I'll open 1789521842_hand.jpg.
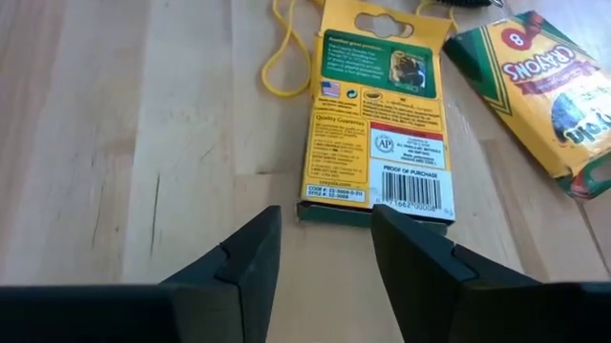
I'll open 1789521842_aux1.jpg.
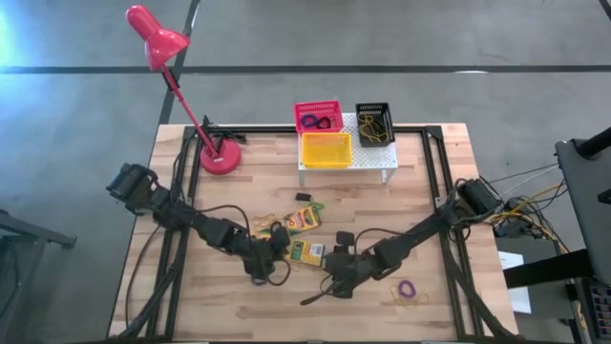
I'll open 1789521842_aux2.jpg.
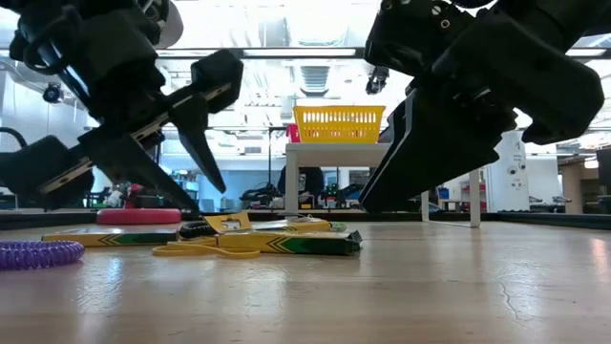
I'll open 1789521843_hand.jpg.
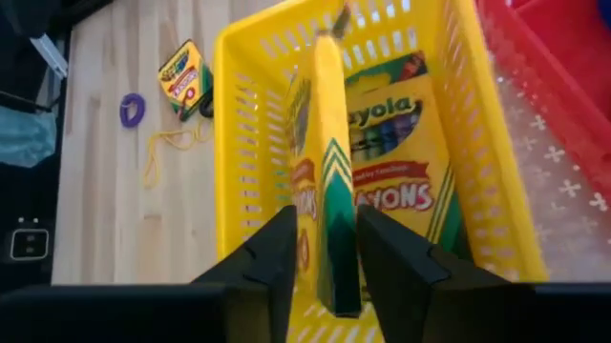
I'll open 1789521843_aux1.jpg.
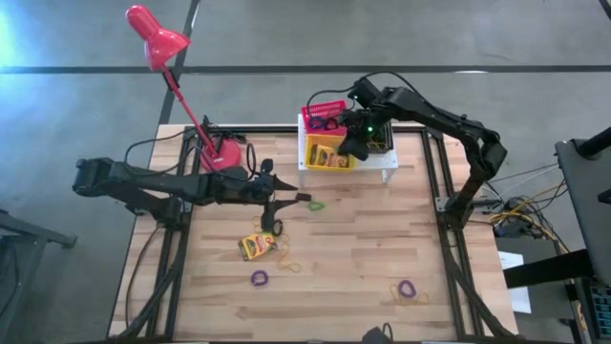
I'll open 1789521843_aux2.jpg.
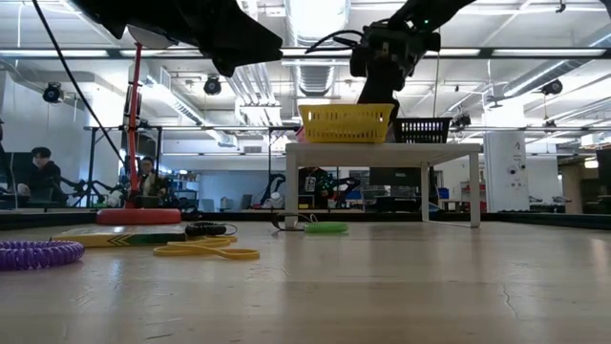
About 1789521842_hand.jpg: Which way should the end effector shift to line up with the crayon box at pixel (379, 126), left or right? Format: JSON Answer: {"answer": "right"}
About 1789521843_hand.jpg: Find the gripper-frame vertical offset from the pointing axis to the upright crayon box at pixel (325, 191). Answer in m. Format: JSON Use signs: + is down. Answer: {"down_m": -0.013}
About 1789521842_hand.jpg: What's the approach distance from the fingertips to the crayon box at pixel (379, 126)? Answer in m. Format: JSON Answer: {"answer_m": 0.051}
